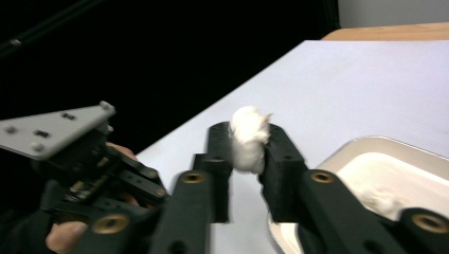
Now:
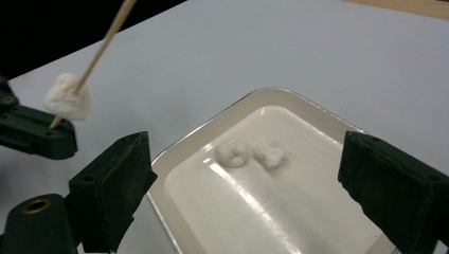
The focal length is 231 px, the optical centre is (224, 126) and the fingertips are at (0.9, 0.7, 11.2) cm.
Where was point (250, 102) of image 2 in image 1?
[348, 151]
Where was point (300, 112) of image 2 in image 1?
[402, 157]
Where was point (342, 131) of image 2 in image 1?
out of view
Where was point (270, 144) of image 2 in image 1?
[378, 189]
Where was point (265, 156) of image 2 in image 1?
[376, 200]
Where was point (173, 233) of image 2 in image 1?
out of view
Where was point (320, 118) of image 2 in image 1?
[427, 160]
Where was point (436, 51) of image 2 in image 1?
out of view
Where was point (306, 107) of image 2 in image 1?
[409, 151]
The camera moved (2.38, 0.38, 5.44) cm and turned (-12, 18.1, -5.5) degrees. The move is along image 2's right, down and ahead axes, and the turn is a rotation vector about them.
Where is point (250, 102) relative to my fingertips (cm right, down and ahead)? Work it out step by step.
In image 1: (348, 151)
Lens distortion: small, but the shift is too small to rely on once the turn is undone
Estimated depth ≈ 21.9 cm
Right of the camera = (x - centre x) · depth / focal length = (250 - 224) · 21.9 / 231 = 2.5 cm
Down from the camera = (y - centre y) · depth / focal length = (102 - 126) · 21.9 / 231 = -2.3 cm
Offset = (right, down, depth) - fingertips = (2.5, -2.3, 21.9) - (0.9, 0.7, 11.2) = (1.6, -3.0, 10.7) cm
Would the fingertips close on that exact spot? no
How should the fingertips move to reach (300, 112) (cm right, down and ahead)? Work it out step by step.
In image 1: (402, 157)
Lens distortion: small
Without the rotation = (402, 157) rotated by (12, -18.1, 5.5) degrees = (304, 118)
Disparity in y = 118 - 112 = 6 px, too small to triangulate
Estimated depth ≈ 20.6 cm
Right of the camera = (x - centre x) · depth / focal length = (300 - 224) · 20.6 / 231 = 6.8 cm
Down from the camera = (y - centre y) · depth / focal length = (112 - 126) · 20.6 / 231 = -1.2 cm
Offset = (right, down, depth) - fingertips = (6.8, -1.2, 20.6) - (0.9, 0.7, 11.2) = (5.9, -1.9, 9.4) cm
Would the fingertips close on that exact spot? no
